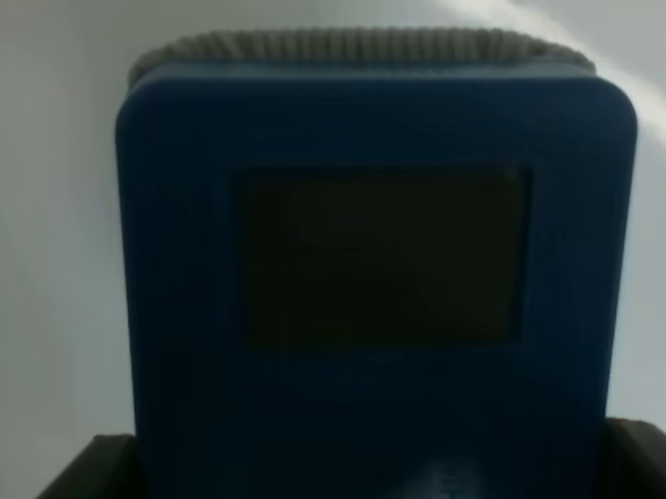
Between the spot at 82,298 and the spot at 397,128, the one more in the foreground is the spot at 397,128.
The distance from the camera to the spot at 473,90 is ninety-four millimetres.
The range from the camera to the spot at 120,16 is two hundred fourteen millimetres.
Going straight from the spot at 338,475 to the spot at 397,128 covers thirty-eight millimetres.
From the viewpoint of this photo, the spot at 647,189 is two hundred twenty millimetres away.
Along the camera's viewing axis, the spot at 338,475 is one hundred four millimetres out.
